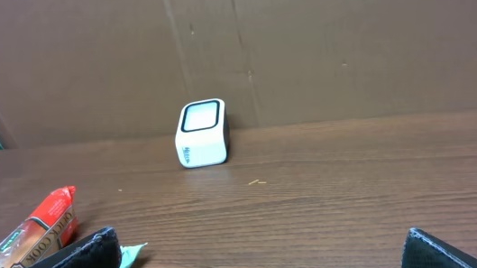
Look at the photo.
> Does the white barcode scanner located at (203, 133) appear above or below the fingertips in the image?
above
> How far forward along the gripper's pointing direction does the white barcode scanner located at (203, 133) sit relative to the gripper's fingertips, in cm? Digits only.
40.6
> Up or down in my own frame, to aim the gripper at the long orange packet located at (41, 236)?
down
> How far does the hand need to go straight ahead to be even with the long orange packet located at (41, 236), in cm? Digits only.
19.8
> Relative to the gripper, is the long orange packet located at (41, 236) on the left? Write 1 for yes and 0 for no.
1
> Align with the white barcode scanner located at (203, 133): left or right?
left
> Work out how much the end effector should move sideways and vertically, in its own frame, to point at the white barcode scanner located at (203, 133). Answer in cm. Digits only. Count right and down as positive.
(-10.4, 14.0)
